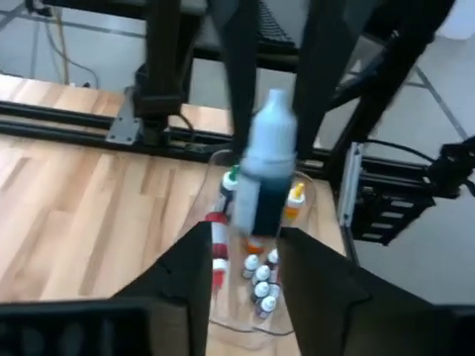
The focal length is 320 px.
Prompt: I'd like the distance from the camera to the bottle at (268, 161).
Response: 3.7 inches

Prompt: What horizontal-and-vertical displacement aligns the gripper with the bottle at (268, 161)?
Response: 0.2 inches right, then 1.1 inches up

